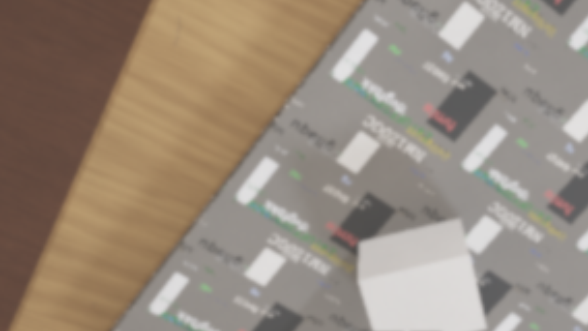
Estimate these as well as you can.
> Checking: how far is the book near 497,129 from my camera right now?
Around 0.193 m.
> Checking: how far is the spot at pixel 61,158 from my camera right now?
Around 0.991 m.
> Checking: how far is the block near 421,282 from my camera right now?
Around 0.195 m.
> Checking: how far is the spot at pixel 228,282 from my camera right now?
Around 0.226 m.
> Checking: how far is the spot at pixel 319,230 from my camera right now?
Around 0.214 m.
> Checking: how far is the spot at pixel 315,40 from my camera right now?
Around 0.198 m.
